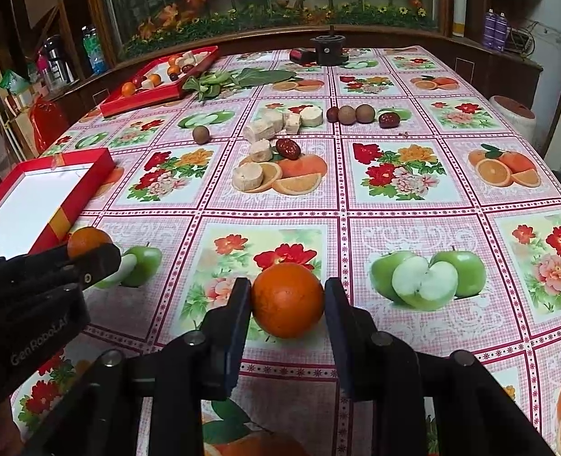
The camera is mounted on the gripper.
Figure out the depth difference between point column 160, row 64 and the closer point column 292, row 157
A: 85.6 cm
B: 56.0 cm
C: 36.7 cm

C

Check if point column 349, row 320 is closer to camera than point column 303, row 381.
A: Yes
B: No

A

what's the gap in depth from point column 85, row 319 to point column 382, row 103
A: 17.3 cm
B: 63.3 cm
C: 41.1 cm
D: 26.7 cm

D

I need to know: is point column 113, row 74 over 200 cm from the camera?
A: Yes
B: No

B

